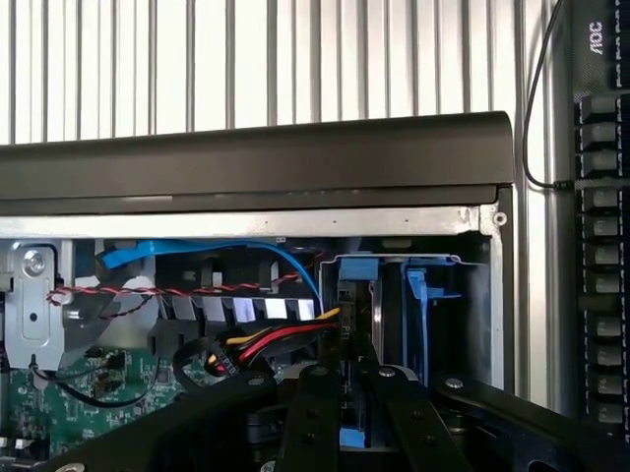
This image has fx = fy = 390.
farther object (point (478, 128) | point (283, 78)) = Point (283, 78)
measured distance point (569, 43) to point (283, 78) = 23cm
range point (476, 256) to point (356, 131) = 7cm
point (569, 43) depth from viewpoint = 28cm
